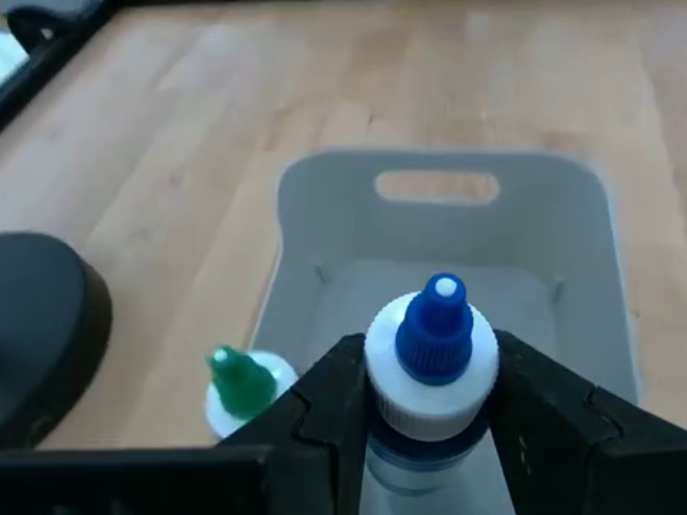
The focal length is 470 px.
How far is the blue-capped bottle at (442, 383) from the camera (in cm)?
8.5
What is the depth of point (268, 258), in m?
0.28
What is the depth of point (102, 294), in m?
0.27
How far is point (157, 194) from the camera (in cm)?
32.8
